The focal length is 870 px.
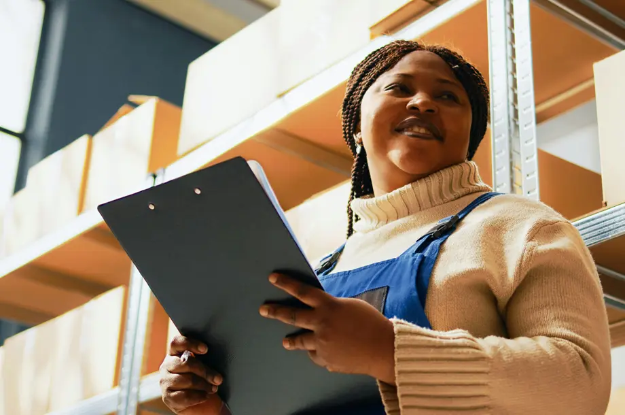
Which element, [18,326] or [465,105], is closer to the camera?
[465,105]

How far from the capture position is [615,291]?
148 centimetres

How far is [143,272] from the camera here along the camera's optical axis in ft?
3.00

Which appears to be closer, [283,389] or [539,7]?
[283,389]

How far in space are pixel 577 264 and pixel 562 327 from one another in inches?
2.9

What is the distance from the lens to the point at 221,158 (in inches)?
83.3

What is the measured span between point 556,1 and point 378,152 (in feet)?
1.66

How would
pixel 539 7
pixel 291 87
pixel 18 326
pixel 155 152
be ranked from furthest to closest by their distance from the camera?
1. pixel 18 326
2. pixel 155 152
3. pixel 291 87
4. pixel 539 7

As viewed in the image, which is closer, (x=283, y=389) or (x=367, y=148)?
(x=283, y=389)

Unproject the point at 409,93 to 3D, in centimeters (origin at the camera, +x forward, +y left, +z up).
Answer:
(118, -13, 15)

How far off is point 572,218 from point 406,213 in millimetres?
424

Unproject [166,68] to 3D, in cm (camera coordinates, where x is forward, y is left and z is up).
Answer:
(410, 68, 65)

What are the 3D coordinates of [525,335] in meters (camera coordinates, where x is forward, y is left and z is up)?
(0.83, -0.20, -0.12)

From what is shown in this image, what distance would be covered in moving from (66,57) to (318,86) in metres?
2.34

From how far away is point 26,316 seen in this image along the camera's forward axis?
2979 mm

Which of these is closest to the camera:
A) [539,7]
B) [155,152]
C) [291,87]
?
[539,7]

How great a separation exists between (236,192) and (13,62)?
3.41 meters

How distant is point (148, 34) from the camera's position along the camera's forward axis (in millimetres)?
4102

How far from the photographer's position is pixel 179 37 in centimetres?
422

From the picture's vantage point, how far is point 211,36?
4324 millimetres

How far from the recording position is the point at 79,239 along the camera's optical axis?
250cm

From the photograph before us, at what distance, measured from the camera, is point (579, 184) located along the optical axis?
1.49m

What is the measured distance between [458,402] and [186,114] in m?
1.58
